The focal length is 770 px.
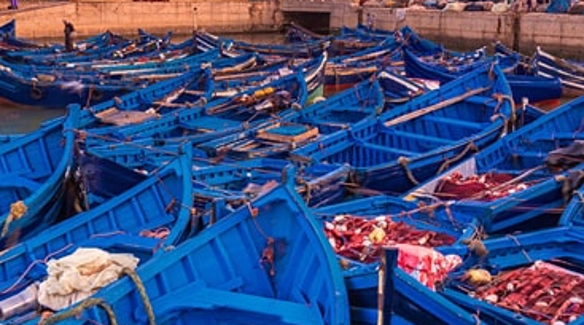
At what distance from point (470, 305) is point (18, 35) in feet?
116

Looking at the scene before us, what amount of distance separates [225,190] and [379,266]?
12.9 ft

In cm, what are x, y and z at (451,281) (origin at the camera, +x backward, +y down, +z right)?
(-692, 106, 141)

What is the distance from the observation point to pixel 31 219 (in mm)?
8338

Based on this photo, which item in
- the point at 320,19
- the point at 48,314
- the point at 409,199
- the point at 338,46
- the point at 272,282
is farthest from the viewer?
the point at 320,19

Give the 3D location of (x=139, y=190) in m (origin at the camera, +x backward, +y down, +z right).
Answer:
(-8.33, 0.30, -1.66)

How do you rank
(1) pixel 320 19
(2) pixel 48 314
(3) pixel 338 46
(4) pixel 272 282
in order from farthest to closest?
(1) pixel 320 19
(3) pixel 338 46
(4) pixel 272 282
(2) pixel 48 314

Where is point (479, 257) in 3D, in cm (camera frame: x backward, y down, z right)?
(-737, 90, 177)

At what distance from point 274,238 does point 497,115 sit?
864 cm

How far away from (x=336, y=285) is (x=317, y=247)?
1.67 ft

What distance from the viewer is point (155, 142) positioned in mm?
12033

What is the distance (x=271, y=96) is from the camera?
16691 millimetres

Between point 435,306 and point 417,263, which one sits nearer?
point 435,306

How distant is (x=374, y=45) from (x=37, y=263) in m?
21.3

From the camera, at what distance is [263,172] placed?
10.5 meters

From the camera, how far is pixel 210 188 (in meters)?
9.35

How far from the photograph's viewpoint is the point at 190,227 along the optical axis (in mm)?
7663

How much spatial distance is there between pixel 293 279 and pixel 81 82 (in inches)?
640

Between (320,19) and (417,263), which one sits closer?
(417,263)

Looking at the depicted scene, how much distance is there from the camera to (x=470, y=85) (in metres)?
16.3

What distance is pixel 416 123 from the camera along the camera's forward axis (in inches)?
558

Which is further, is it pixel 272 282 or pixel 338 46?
pixel 338 46

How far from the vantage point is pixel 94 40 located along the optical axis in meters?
30.6
